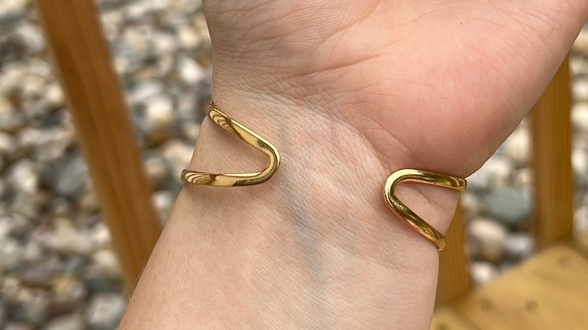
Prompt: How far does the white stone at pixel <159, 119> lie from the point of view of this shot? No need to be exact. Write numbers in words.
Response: Ninety-four centimetres

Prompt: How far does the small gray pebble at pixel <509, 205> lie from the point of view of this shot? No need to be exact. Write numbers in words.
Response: Eighty-four centimetres

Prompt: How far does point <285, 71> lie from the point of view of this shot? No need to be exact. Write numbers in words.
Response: Forty-three centimetres

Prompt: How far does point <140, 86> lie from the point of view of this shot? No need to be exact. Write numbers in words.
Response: Ninety-nine centimetres

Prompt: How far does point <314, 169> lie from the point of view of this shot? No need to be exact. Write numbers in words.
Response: Forty-two centimetres

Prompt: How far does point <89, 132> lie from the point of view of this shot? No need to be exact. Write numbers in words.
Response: Fifty-two centimetres

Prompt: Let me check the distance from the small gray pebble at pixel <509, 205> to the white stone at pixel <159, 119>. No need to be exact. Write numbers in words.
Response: Twenty-seven centimetres

